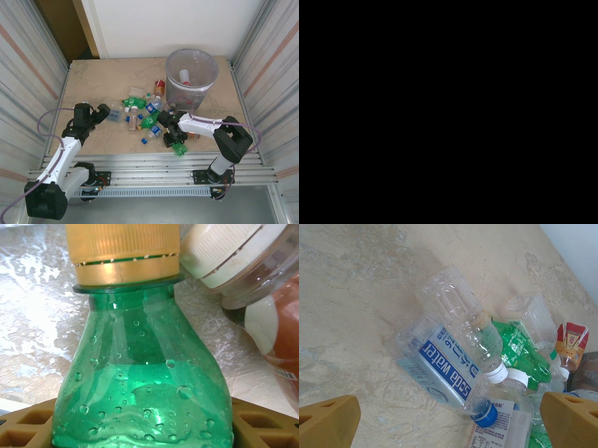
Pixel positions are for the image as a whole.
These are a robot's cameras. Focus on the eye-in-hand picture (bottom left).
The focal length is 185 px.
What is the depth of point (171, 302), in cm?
6.5
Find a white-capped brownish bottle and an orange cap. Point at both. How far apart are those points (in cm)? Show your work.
White-capped brownish bottle: at (261, 308), depth ≈ 5.5 cm
Orange cap: at (124, 252), depth ≈ 5.3 cm
Gap across the image ≈ 4.4 cm
Depth gap = 5.5 − 5.3 = 0.2 cm
Straight-line distance = √(gap across the image² + depth gap²) = √(4.4² + 0.2²) = 4.4 cm
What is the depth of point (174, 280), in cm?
6.2
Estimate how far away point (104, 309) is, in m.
0.060
